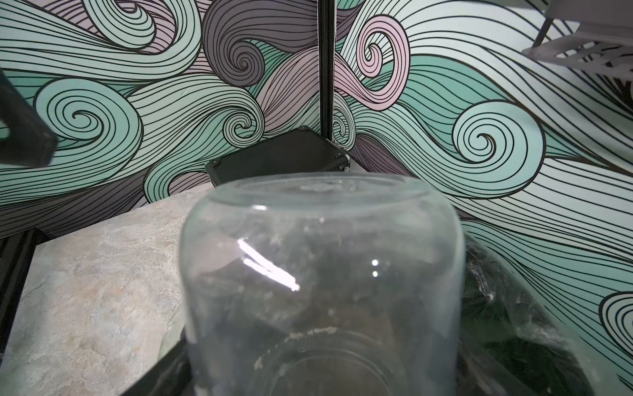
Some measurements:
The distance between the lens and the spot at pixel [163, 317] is 35.0cm.
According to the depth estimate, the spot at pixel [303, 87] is 62.9cm from the camera.
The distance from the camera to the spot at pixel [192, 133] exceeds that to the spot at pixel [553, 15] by 37.8cm.
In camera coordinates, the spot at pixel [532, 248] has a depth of 35.6cm.
